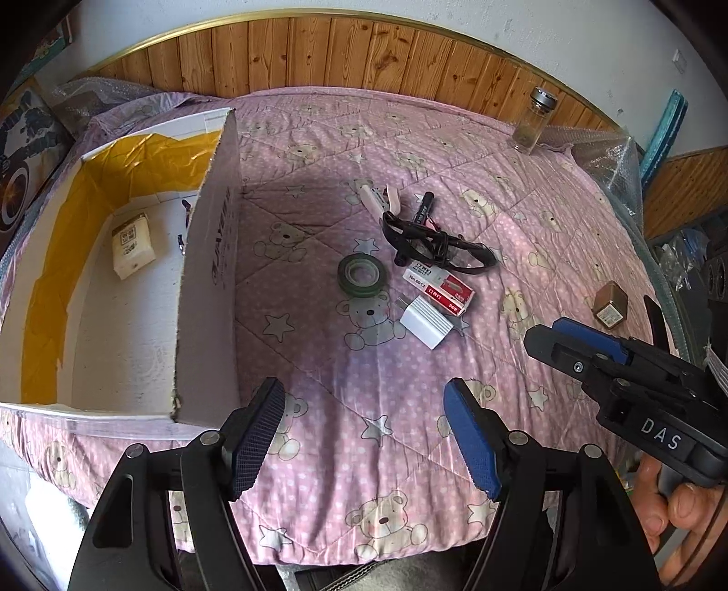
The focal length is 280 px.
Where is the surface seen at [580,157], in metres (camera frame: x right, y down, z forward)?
(0.695, -0.485, 0.593)

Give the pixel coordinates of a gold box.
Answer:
[610,305]

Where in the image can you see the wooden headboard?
[364,55]

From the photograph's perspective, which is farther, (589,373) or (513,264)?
(513,264)

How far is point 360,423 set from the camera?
0.214 meters

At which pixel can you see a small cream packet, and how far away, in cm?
(132,246), 22.8 cm

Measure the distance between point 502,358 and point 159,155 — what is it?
45.5 centimetres

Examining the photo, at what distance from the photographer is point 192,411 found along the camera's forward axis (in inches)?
4.16

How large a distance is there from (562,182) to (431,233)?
1.750 feet

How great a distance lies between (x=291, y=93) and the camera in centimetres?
49.5

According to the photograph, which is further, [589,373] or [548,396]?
[548,396]

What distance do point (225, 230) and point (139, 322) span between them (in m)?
0.137

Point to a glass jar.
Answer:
(532,121)

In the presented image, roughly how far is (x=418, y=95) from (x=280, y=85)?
33.6cm

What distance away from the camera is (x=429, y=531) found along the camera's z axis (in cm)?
17.1

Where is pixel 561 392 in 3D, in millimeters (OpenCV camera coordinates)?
(224, 96, 250)

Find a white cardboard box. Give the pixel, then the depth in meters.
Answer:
(214, 255), 0.177 meters

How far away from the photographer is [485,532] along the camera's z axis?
0.570 ft

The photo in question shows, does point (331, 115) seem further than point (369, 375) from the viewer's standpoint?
Yes

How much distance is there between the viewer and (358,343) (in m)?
0.247

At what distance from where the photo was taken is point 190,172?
0.894ft

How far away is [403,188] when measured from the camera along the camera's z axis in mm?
362
